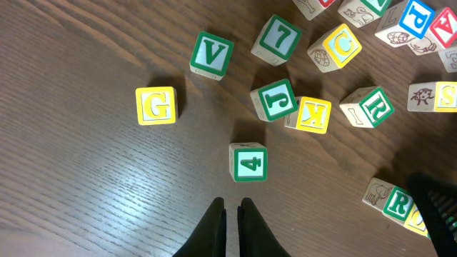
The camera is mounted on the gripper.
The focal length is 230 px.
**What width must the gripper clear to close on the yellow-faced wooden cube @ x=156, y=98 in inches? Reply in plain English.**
The true width of the yellow-faced wooden cube @ x=156, y=98 is 1.2 inches.

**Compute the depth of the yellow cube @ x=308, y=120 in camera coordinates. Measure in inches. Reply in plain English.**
The yellow cube @ x=308, y=120 sits 8.2 inches from the camera.

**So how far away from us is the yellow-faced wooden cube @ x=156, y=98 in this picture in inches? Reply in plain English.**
The estimated depth of the yellow-faced wooden cube @ x=156, y=98 from the camera is 7.4 inches.

